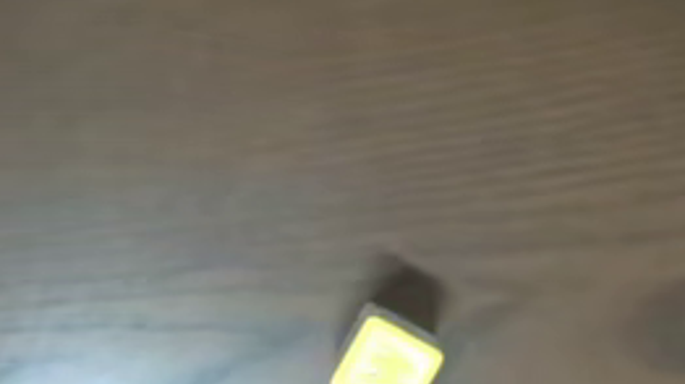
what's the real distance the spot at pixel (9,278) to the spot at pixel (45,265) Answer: About 1.6 cm.
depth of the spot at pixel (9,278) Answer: About 33.0 cm.
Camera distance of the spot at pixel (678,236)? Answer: About 33.1 cm.
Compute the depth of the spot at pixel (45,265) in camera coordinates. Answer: About 33.0 cm.
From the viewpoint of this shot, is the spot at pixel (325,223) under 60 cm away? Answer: Yes.
